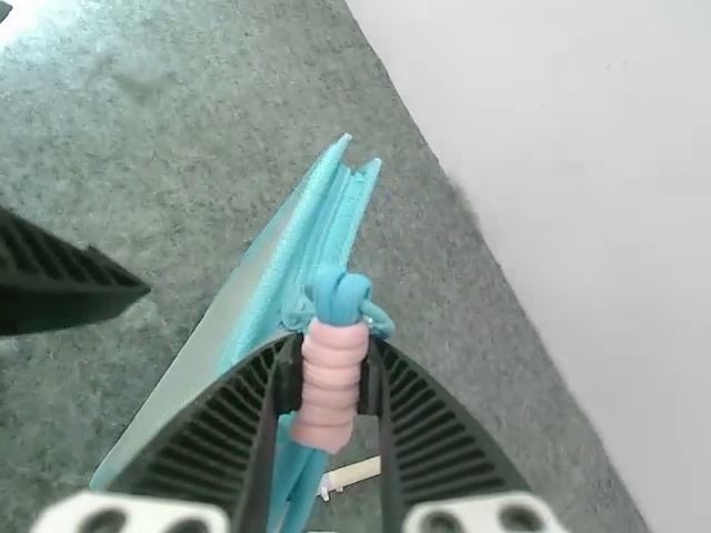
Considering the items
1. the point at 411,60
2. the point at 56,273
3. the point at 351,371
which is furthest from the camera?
the point at 411,60

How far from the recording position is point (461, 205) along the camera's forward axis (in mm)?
513

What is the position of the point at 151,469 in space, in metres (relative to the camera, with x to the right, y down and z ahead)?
(-0.035, 0.033, 0.083)

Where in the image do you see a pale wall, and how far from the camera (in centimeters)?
(577, 167), 43.9 centimeters

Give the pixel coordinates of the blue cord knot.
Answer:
(337,298)

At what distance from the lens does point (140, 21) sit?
15.76 inches

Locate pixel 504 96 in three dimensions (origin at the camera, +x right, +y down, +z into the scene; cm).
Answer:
(12.8, -15.7, 46.0)

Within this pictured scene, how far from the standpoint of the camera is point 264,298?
0.531ft

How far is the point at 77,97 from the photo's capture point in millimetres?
357

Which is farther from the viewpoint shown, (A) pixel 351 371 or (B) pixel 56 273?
(A) pixel 351 371

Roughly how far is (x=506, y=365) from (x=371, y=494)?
0.589 feet

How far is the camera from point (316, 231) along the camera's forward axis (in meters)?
0.181

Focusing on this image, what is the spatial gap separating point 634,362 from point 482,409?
0.156 metres

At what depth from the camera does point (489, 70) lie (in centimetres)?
46.1

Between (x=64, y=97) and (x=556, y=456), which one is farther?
(x=556, y=456)

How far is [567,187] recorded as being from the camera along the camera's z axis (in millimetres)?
452

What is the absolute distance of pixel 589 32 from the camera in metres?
0.391

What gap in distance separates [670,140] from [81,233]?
426mm
